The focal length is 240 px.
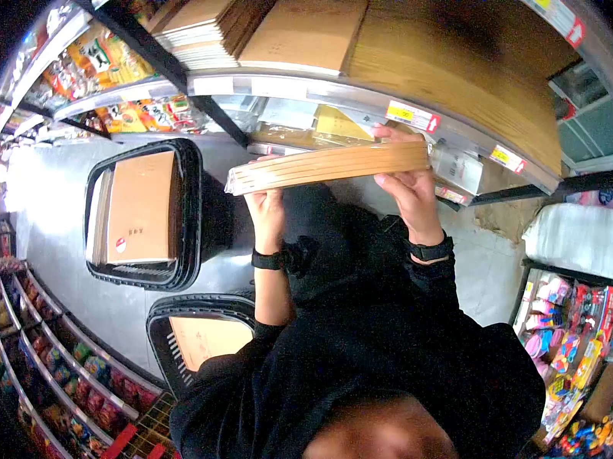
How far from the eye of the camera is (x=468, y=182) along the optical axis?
28.58 inches

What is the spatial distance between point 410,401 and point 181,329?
622 mm

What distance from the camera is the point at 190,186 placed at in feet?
1.67

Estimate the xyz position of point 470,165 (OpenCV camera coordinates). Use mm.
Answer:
(615, -257, 718)

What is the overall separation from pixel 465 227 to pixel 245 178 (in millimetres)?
1018

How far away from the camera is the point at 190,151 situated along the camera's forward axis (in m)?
0.52

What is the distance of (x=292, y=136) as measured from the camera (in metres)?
0.80

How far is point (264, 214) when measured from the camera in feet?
1.02

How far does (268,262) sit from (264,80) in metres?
0.33

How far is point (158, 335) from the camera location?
0.57 meters

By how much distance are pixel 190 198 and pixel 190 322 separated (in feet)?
1.09

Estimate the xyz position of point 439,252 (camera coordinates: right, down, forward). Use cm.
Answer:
(18.2, 3.0, 28.7)

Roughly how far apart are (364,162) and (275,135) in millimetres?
672

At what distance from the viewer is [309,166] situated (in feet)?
0.69

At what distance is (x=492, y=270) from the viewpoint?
931 mm

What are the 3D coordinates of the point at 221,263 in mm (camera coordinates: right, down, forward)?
(-367, 145, 972)

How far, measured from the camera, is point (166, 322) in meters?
0.57
